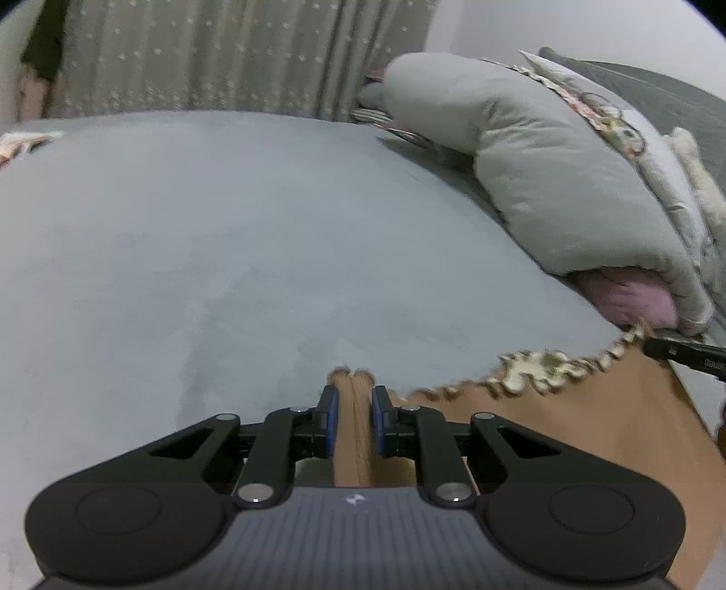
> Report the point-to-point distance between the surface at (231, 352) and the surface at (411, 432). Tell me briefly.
The distance is about 5.7 inches.
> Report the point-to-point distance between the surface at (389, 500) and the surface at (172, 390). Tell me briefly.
The distance is about 6.4 inches.
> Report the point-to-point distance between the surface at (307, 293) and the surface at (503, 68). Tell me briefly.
The distance is about 26.3 inches.
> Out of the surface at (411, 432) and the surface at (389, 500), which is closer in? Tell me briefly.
I'd say the surface at (389, 500).
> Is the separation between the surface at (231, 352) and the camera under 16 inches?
yes
